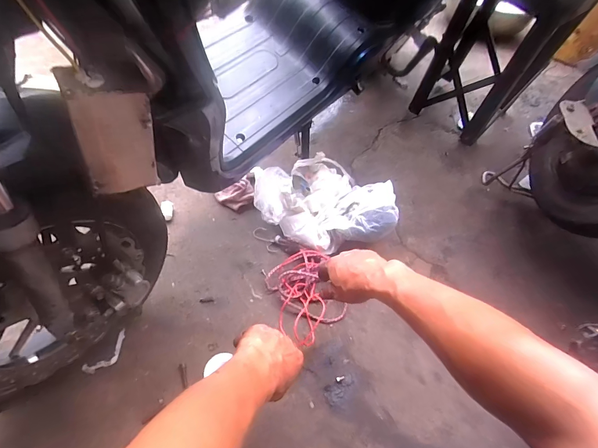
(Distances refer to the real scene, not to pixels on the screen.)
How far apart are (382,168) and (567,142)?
39.0cm

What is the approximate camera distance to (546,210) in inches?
28.21

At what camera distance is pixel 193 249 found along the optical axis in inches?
29.25

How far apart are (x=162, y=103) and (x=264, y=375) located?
0.27 m

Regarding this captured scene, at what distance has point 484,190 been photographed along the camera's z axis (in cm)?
84.8

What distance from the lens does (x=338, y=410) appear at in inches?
22.69

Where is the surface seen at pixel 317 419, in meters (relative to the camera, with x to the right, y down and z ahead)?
(0.031, 0.320, 0.565)

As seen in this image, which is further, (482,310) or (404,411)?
(404,411)

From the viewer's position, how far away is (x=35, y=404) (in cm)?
55.0

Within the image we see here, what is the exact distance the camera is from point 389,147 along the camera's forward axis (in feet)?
3.10

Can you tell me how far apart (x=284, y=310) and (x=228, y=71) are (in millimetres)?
455

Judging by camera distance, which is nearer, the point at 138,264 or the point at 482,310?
the point at 482,310

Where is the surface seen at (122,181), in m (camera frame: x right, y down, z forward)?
(-0.142, -0.034, 0.279)

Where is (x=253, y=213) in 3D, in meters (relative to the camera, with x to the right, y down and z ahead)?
(-0.108, -0.024, 0.818)

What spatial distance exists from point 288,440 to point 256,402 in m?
0.29

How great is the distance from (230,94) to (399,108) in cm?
69.4

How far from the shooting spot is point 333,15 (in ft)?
2.14

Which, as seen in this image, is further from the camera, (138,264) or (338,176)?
(338,176)

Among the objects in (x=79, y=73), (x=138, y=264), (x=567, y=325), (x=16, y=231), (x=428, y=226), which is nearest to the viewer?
(x=79, y=73)

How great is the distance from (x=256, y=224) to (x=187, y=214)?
16.4cm

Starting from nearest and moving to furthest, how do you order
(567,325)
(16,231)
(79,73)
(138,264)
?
(79,73), (16,231), (138,264), (567,325)

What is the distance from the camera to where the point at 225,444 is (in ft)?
0.77

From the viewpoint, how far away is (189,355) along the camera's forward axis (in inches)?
23.92
